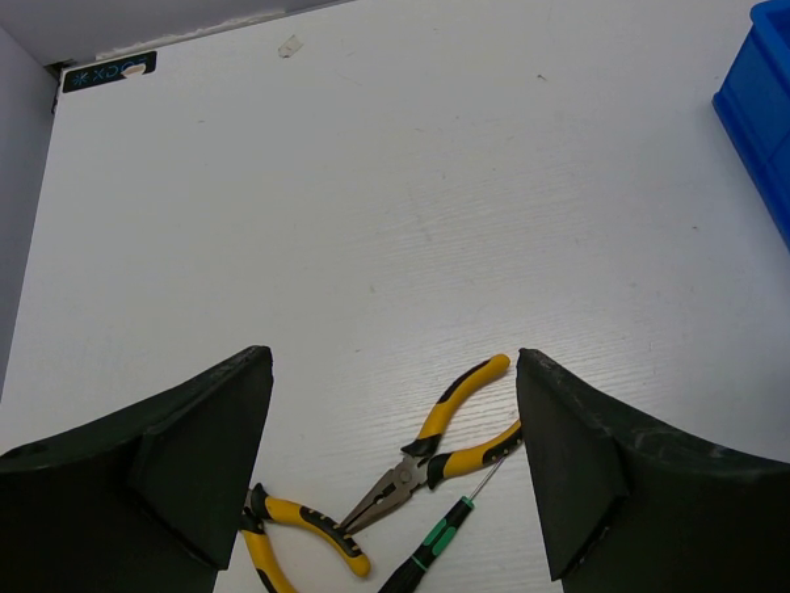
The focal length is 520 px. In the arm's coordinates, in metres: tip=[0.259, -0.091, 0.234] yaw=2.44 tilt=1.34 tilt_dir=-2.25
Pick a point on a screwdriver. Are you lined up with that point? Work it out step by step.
Screwdriver: pixel (407, 577)
Going straight down, the gripper lands at: (437, 466)
Gap right in the picture ≈ -0.019 m
Gap up in the picture ≈ -0.066 m
Picture right, in the arm's axes = (cos(yaw), sin(yaw)) = (cos(2.44), sin(2.44)) = (-0.764, 0.645)
Picture up, in the arm's axes = (-sin(yaw), cos(yaw)) = (-0.645, -0.764)
Move = gap right * picture right + gap up * picture up = -0.019 * (-0.764, 0.645) + (-0.066) * (-0.645, -0.764) = (0.057, 0.038) m
Target = tip + move = (0.259, -0.091) + (0.057, 0.038) = (0.316, -0.053) m
Length of the move = sqrt(0.057^2 + 0.038^2) = 0.069 m
Lined up (within 0.02 m)? 0.069 >= 0.02, so no
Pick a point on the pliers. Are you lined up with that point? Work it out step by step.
Pliers: pixel (421, 467)
Going straight down, the gripper lands at: (437, 466)
Gap right in the picture ≈ -0.010 m
Gap up in the picture ≈ -0.001 m
Picture right, in the arm's axes = (cos(yaw), sin(yaw)) = (cos(2.44), sin(2.44)) = (-0.764, 0.645)
Picture up, in the arm's axes = (-sin(yaw), cos(yaw)) = (-0.645, -0.764)
Move = gap right * picture right + gap up * picture up = -0.010 * (-0.764, 0.645) + (-0.001) * (-0.645, -0.764) = (0.008, -0.006) m
Target = tip + move = (0.259, -0.091) + (0.008, -0.006) = (0.267, -0.097) m
Length of the move = sqrt(0.008^2 + (-0.006)^2) = 0.010 m
Lined up (within 0.02 m)? 0.010 < 0.02, so yes
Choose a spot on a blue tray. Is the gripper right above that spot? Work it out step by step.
Blue tray: pixel (777, 118)
Going straight down, the gripper lands at: (437, 466)
Gap right in the picture ≈ 0.251 m
Gap up in the picture ≈ 0.228 m
Picture right, in the arm's axes = (cos(yaw), sin(yaw)) = (cos(2.44), sin(2.44)) = (-0.764, 0.645)
Picture up, in the arm's axes = (-sin(yaw), cos(yaw)) = (-0.645, -0.764)
Move = gap right * picture right + gap up * picture up = 0.251 * (-0.764, 0.645) + 0.228 * (-0.645, -0.764) = (-0.339, -0.012) m
Target = tip + move = (0.259, -0.091) + (-0.339, -0.012) = (-0.080, -0.103) m
Length of the move = sqrt((-0.339)^2 + (-0.012)^2) = 0.339 m
Lined up (within 0.02 m)? 0.339 >= 0.02, so no
